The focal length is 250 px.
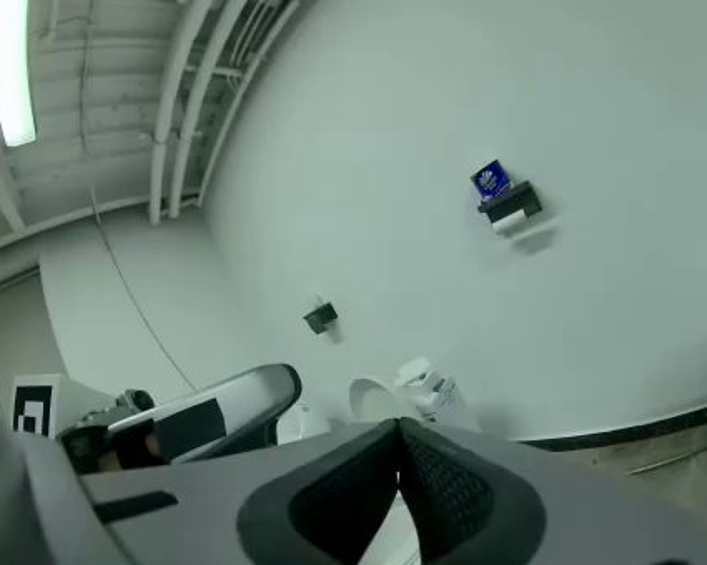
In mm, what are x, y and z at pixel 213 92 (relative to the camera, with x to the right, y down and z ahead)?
(-1088, -1398, 1566)

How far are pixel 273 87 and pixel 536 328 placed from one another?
1.79 meters

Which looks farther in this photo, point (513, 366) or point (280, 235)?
point (280, 235)

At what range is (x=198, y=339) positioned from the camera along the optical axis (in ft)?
6.44

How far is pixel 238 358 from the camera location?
6.826ft

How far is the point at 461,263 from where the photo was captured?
34.00 inches

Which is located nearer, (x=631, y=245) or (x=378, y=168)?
(x=631, y=245)

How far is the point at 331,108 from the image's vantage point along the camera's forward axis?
1.04 metres

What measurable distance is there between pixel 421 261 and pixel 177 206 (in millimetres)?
2175

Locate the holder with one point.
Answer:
(511, 208)

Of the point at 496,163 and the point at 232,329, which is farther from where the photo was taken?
the point at 232,329

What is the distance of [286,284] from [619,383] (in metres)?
1.81

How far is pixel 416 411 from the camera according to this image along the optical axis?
0.62 meters

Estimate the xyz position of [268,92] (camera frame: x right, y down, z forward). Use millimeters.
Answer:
(-536, -1112, 1297)

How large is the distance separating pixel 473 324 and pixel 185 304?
2.20 meters

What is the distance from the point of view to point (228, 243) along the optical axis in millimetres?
2130

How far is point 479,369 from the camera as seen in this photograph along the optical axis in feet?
3.05

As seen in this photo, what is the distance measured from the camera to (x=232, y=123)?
5.357ft
